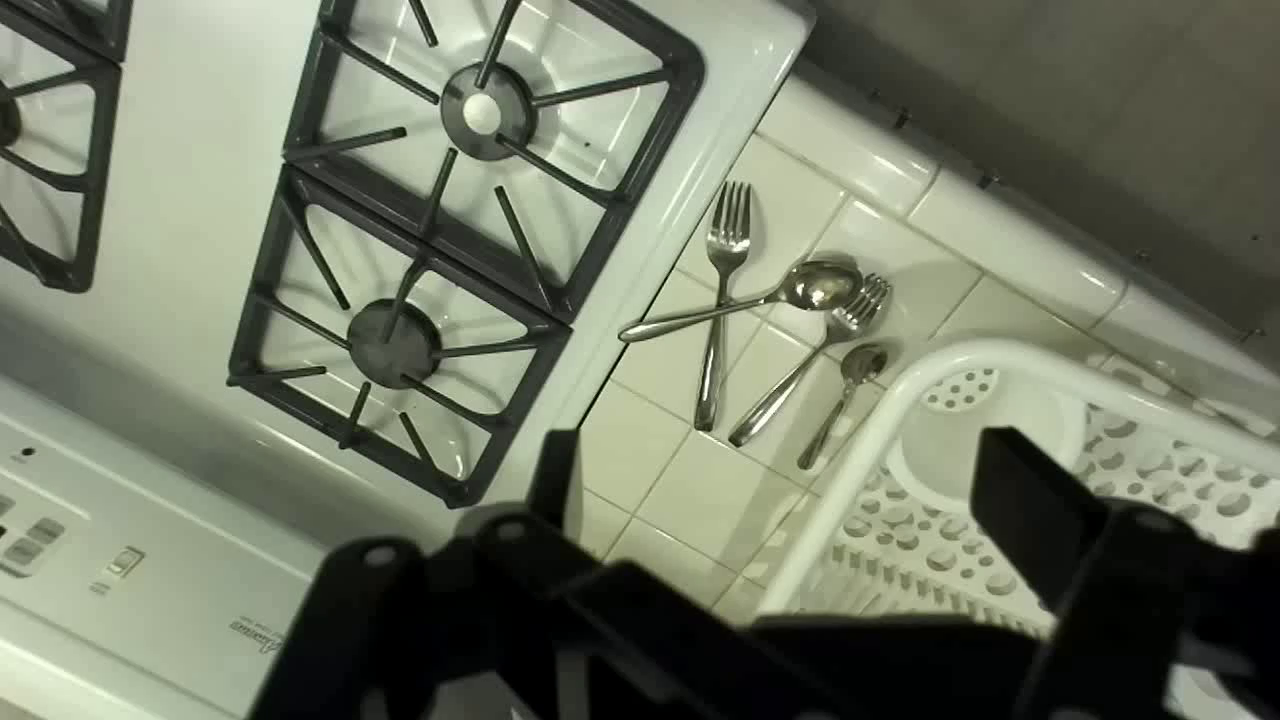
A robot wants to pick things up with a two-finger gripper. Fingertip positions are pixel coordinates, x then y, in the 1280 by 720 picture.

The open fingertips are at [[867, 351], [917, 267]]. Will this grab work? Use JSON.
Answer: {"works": false, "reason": "misses"}

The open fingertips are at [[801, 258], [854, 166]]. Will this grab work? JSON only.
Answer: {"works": false, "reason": "finger_hits_object"}

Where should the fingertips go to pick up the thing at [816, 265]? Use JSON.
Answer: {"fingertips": [[806, 317], [866, 263]]}

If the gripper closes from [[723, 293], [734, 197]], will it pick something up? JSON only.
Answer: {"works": false, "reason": "slips"}

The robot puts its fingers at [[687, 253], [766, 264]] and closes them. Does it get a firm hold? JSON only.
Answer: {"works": true}

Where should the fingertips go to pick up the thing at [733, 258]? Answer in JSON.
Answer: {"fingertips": [[693, 239], [762, 251]]}

